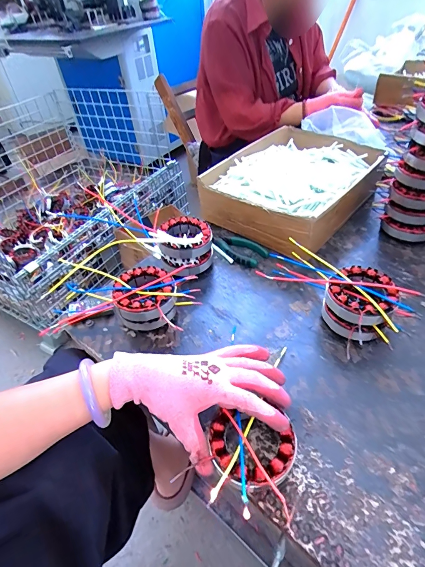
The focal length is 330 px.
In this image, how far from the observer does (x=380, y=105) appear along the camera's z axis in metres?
1.047

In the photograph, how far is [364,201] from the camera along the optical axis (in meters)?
0.657

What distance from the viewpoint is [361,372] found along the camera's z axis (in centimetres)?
40.9

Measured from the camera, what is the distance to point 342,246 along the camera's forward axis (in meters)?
0.593

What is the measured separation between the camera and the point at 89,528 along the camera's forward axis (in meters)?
0.352

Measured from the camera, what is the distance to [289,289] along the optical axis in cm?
52.0

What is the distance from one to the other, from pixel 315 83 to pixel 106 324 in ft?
3.154

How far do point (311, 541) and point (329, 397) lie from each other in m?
0.144

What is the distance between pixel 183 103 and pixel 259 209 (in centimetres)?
99.3

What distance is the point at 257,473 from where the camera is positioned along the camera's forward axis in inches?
12.13

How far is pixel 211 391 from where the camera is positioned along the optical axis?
0.320 m

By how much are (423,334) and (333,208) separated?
0.223 m

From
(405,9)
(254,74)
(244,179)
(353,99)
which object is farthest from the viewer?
(405,9)

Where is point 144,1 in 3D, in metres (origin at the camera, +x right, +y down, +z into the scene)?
(-0.299, -1.234, 1.452)

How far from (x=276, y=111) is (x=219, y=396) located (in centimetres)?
79.0

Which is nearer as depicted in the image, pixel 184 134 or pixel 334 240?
pixel 334 240

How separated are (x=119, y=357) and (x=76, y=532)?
187 mm

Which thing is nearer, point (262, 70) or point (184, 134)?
point (262, 70)

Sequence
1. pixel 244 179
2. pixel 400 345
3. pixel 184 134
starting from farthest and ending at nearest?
1. pixel 184 134
2. pixel 244 179
3. pixel 400 345

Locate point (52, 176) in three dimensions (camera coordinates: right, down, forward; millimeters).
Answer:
(-847, -566, 1755)

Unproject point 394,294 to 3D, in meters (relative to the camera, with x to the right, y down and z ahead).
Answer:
(0.230, 0.013, 0.417)

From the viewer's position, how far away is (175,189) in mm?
1397

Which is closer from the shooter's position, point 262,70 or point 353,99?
point 353,99
